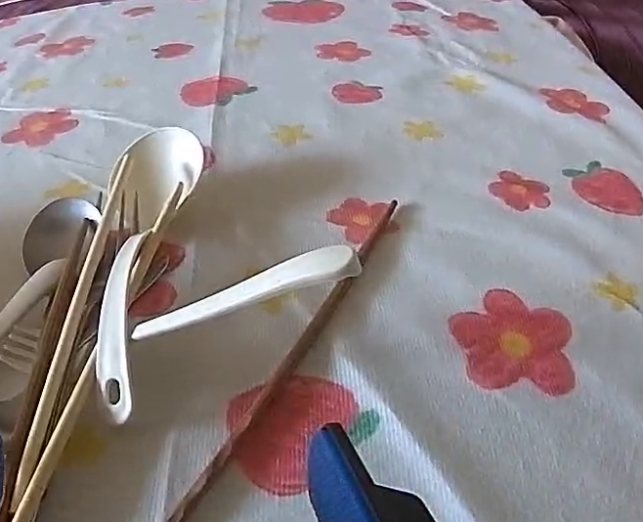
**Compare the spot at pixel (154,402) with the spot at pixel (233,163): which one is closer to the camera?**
The spot at pixel (154,402).

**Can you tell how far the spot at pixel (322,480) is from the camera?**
11.4 cm.

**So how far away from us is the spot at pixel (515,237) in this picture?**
29.0 cm.

